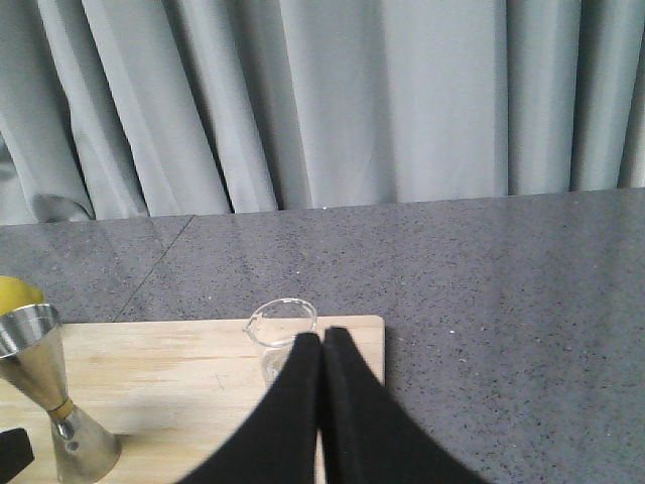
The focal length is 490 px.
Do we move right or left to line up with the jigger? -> left
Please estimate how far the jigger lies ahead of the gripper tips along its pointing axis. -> About 0.135 meters along the axis.
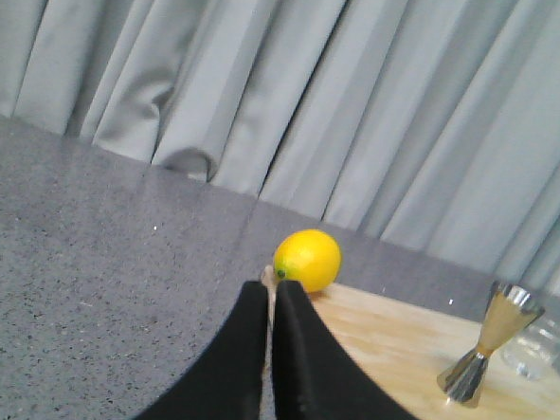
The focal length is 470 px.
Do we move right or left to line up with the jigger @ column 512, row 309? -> right
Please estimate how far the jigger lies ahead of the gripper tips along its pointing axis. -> About 0.241 meters along the axis.
